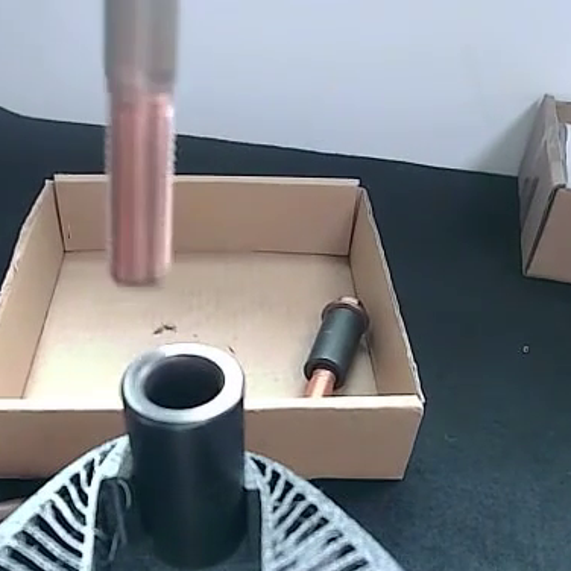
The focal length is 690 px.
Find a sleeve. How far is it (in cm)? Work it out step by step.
Location: (184, 512)
Endpoints: (131, 458), (245, 455)
Apparent size = sqrt((245 - 131)^2 + (458 - 455)^2) = 114 px
True size ≈ 1.9 cm
Depth = focal length * true size / apparent size = 690 * 1.9 / 114 = 11.5 cm
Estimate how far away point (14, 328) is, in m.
0.286
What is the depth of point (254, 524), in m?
0.120
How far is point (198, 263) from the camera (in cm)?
36.0
